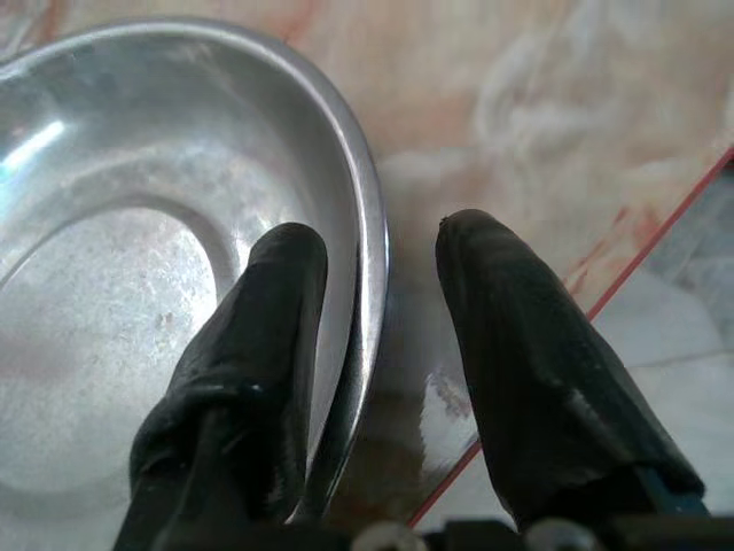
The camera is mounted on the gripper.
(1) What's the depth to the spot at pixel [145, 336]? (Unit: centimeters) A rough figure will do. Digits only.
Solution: 14
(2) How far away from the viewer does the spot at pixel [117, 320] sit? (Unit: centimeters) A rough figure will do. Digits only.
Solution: 14
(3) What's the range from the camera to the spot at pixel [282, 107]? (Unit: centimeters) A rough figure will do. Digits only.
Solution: 13
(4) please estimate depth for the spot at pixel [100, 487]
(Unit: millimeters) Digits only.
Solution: 119
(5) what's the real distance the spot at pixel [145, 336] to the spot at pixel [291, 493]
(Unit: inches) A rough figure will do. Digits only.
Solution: 4
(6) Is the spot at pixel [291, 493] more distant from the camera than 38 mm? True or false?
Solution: True.
